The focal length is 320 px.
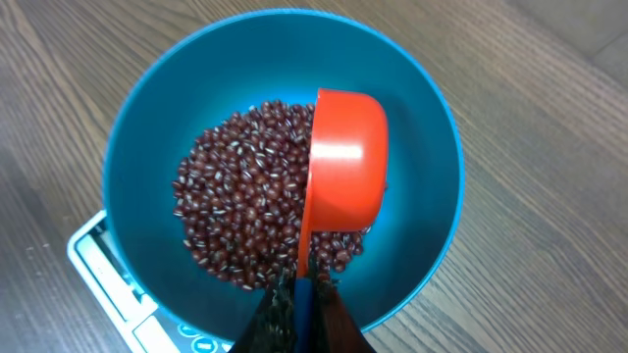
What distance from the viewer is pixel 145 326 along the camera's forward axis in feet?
0.673

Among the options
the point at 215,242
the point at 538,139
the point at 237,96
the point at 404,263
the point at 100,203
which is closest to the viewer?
the point at 404,263

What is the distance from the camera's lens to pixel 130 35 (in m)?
0.290

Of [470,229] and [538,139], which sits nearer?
[470,229]

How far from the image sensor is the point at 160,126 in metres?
0.176

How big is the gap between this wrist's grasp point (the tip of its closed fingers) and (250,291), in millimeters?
95

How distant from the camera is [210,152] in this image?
19.6 cm

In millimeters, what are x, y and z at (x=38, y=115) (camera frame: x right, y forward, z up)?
(-229, 265, 50)

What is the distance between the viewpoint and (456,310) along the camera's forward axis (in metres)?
0.227

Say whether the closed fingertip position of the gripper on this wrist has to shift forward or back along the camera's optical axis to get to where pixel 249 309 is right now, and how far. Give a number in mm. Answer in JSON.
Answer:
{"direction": "forward", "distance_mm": 71}

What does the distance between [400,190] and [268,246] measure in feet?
0.285

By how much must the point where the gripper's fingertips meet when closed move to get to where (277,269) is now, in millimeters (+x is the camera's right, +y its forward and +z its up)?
(-19, 88, -19)

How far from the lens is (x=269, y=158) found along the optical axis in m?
0.194

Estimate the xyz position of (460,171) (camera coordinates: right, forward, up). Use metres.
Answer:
(0.069, 0.146, 0.002)

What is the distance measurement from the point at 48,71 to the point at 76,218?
140 mm

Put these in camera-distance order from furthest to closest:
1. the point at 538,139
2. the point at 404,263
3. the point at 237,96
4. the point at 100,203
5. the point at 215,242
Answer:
the point at 538,139 → the point at 100,203 → the point at 237,96 → the point at 215,242 → the point at 404,263

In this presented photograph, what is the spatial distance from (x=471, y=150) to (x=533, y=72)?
0.344 feet

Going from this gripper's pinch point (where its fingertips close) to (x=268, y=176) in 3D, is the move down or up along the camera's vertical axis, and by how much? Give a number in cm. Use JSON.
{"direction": "up", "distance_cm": 3.4}

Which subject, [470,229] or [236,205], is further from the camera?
[470,229]

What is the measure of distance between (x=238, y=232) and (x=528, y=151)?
0.803 ft

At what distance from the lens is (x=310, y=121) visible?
0.692 feet

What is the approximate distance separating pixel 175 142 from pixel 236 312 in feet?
0.344

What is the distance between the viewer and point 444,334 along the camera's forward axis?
22.2cm

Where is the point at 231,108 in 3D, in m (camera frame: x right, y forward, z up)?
(-0.053, 0.211, 0.044)

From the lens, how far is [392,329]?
22.3 centimetres

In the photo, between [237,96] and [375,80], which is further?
[237,96]

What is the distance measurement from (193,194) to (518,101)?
28.0 cm
